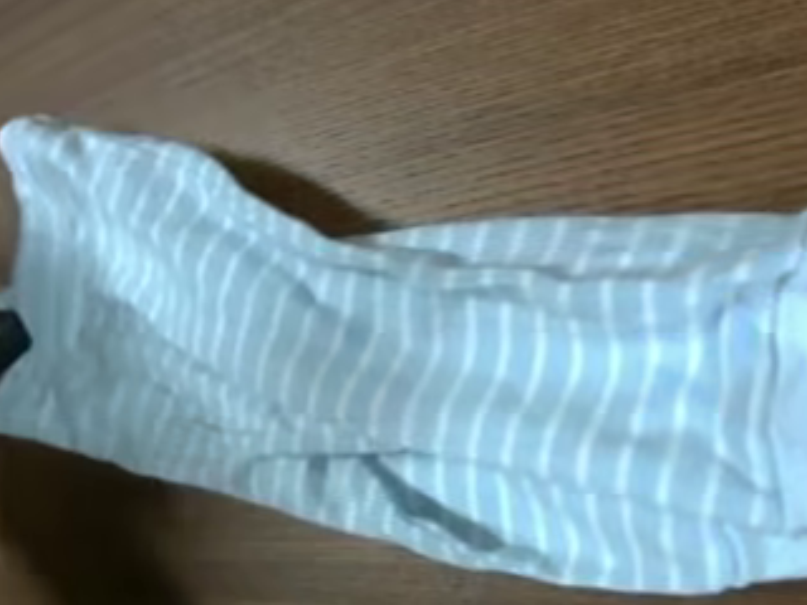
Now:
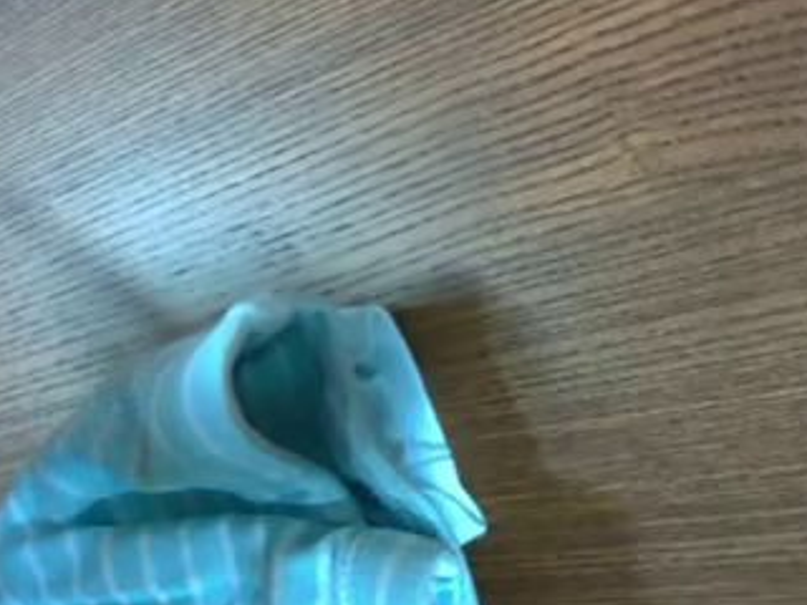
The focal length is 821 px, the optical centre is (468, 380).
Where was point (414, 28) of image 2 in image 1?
out of view
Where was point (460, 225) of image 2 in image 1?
out of view
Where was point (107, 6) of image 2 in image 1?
out of view
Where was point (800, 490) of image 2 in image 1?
out of view
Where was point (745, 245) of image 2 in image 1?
out of view
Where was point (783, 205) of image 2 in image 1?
out of view
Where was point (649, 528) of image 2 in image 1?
out of view
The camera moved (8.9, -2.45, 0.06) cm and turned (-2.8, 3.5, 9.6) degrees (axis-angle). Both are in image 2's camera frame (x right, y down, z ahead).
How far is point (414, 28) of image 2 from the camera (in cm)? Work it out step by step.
Match in image 1: out of view, so can't triangulate
Estimated depth ≈ 17.9 cm
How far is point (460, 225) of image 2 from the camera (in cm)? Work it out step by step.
Match in image 1: out of view, so can't triangulate
Estimated depth ≈ 18.0 cm
